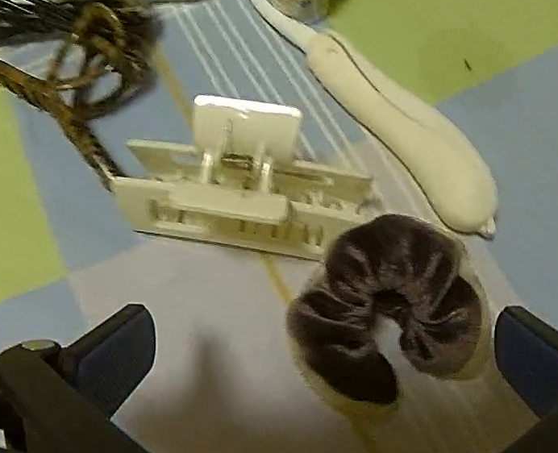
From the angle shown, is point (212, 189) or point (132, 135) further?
point (132, 135)

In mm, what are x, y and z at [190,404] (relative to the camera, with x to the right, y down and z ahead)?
(-31, 62, 203)

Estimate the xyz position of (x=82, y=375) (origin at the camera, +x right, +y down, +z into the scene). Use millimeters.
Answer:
(-35, 27, 100)

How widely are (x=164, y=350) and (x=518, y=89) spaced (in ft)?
0.609

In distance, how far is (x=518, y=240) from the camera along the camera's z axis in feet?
0.732

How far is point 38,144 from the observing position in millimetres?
241

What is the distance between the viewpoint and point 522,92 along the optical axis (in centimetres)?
24.8

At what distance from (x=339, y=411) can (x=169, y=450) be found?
6.0 centimetres

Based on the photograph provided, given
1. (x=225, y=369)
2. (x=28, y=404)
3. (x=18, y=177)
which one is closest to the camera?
(x=28, y=404)

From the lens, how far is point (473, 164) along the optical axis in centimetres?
21.7

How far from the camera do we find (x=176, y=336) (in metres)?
0.212

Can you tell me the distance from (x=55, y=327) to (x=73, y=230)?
0.128 feet

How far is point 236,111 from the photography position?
0.629 ft

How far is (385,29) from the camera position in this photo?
262 millimetres

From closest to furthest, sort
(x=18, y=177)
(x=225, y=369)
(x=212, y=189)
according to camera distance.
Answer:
(x=212, y=189) → (x=225, y=369) → (x=18, y=177)

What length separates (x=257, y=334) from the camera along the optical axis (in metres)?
0.212

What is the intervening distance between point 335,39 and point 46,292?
0.155 metres

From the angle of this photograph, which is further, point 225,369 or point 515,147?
point 515,147

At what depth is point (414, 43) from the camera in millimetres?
259

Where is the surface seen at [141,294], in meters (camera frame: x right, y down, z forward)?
(-0.051, 0.025, 0.217)

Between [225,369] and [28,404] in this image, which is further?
[225,369]

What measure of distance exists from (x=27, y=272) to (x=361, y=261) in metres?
0.130
